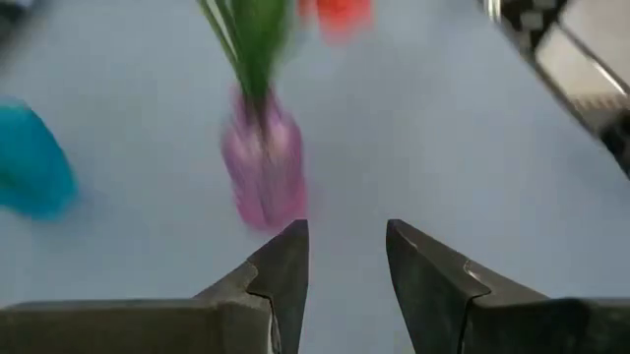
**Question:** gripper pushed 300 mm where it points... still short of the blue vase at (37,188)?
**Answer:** no

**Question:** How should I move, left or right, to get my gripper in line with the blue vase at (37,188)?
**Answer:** left

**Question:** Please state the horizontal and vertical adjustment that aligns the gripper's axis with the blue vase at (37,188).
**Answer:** 246 mm left, 41 mm down

